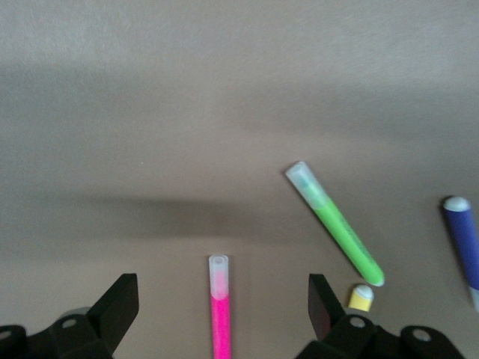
Suppose the right side of the image were blacked out. Would the blue marker @ (458, 211) be hidden?

Yes.

If a robot sorting these two by position mixed up its rule and ordered them left-to-right instead of right-to-left, which comes first, the blue marker @ (458, 211) or the slim green marker @ (300, 175)?

The slim green marker.

